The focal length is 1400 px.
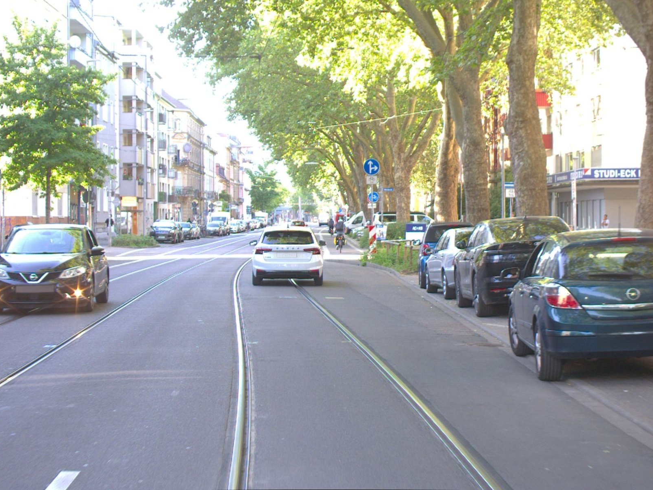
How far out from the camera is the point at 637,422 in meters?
11.0

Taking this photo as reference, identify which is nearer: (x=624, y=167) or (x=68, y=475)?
(x=68, y=475)

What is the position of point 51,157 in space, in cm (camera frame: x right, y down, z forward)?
(-1185, -374, 6024)

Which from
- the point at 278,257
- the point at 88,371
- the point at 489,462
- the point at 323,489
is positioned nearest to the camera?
the point at 323,489

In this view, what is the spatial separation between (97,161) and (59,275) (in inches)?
1425

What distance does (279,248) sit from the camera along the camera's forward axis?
108 ft

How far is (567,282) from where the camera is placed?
13.1 metres

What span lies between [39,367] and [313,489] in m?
7.61

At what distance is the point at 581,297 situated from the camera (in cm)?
1297

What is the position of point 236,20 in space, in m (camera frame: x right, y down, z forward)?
(-2.83, -6.96, 43.63)

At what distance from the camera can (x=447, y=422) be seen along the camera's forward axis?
1089 centimetres

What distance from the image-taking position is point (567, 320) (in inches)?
516

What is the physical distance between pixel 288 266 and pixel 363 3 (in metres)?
26.4

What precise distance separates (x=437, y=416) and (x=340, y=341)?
709 centimetres

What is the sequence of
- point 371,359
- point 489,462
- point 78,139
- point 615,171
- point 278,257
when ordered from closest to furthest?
point 489,462
point 371,359
point 278,257
point 78,139
point 615,171

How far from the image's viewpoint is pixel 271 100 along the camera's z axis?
79624 millimetres

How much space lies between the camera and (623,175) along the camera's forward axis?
243 feet

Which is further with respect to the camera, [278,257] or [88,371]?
[278,257]

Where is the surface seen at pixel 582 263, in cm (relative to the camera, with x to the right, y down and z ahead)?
(240, 18, 1314)

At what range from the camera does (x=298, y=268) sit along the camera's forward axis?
32.6 metres

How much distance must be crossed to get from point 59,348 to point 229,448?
8.01m

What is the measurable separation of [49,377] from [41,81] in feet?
156
